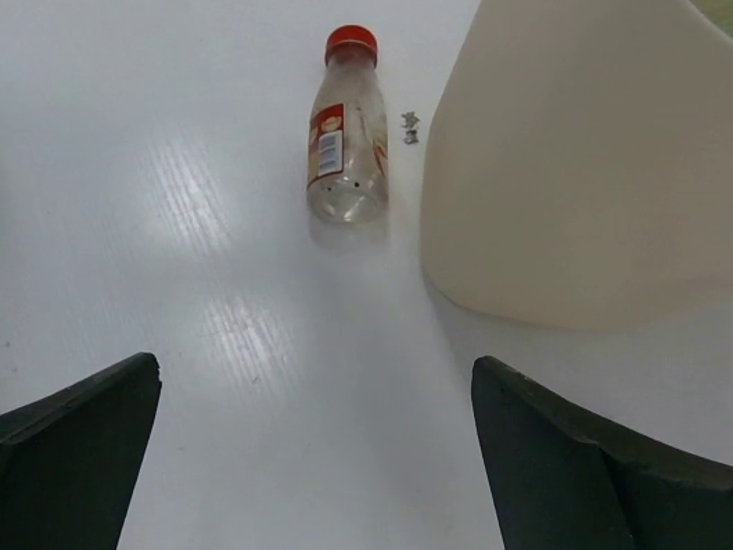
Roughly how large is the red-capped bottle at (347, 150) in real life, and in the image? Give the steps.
Actual size: about 15.1 cm
Opposite edges: (347, 25), (347, 222)
Apparent size = 222 - 25 = 197 px
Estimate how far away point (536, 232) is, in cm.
24.9
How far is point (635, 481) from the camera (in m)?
0.069
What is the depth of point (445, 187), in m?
0.330
